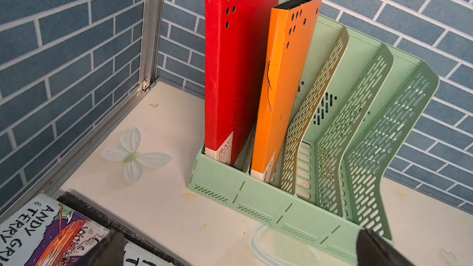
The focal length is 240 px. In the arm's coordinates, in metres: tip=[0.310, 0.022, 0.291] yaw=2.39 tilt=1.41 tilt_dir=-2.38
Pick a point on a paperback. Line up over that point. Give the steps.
Paperback: at (26, 252)
Where the gripper would land: below the picture
Gap right in the picture ≈ -0.160 m
Gap up in the picture ≈ 0.073 m
Picture right, in the arm's axes = (cos(yaw), sin(yaw)) = (cos(2.39), sin(2.39)) = (-0.731, 0.683)
Picture up, in the arm's axes = (-sin(yaw), cos(yaw)) = (-0.683, -0.731)
Move = gap right × picture right + gap up × picture up = -0.160 × (-0.731, 0.683) + 0.073 × (-0.683, -0.731) = (0.067, -0.163) m
Target = tip + move = (0.310, 0.022) + (0.067, -0.163) = (0.377, -0.141) m
Distance to move = √(0.067² + (-0.163)²) = 0.176 m
Lined up before moving (within 0.02 m)? 0.176 ≥ 0.02, so no
